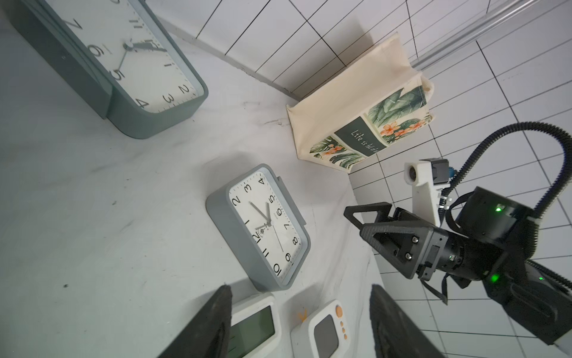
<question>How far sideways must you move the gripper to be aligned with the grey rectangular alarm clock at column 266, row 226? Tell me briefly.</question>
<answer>1.6 inches to the left or so.</answer>
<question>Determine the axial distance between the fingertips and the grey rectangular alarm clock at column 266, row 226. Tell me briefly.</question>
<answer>Looks like 6.3 inches.</answer>
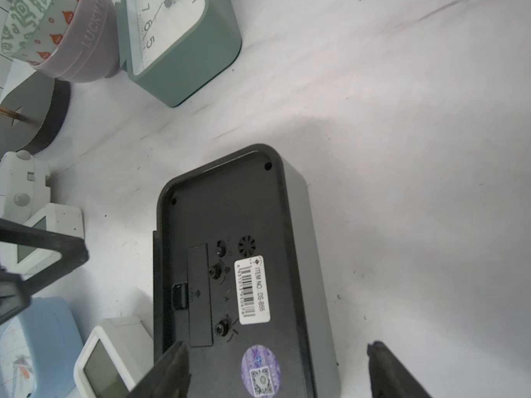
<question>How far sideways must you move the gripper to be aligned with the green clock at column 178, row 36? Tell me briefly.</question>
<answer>3.3 inches to the left or so.</answer>
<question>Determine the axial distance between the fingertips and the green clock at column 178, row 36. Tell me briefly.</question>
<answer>Looks like 7.3 inches.</answer>
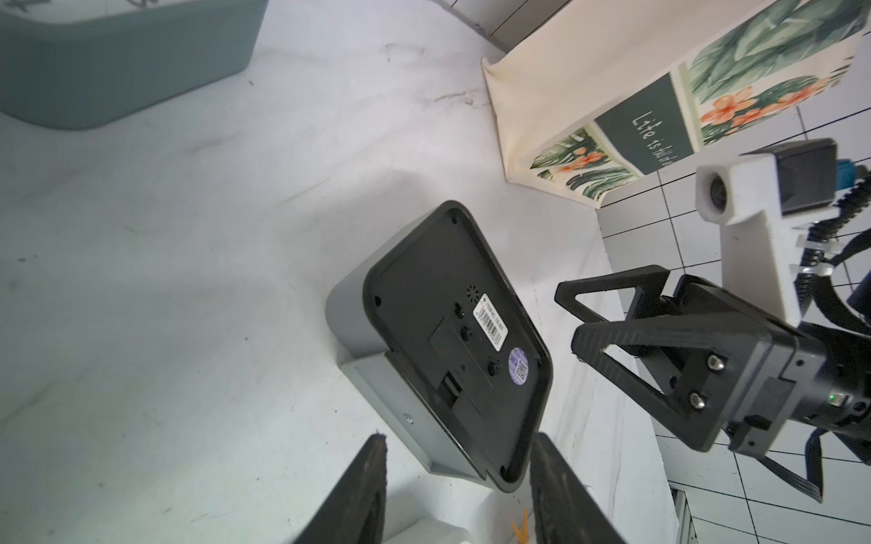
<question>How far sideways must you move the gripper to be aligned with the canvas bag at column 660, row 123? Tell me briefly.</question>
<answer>8.0 inches to the right or so.</answer>
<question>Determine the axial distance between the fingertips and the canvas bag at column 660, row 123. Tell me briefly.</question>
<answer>Looks like 10.4 inches.</answer>
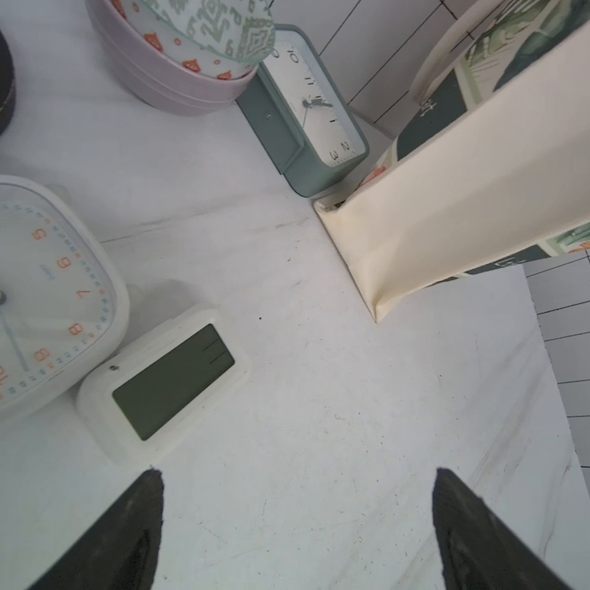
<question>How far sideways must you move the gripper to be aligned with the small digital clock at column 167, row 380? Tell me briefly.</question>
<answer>2.6 inches to the left or so.</answer>
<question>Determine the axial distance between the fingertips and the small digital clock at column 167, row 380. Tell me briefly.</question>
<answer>Looks like 3.1 inches.</answer>
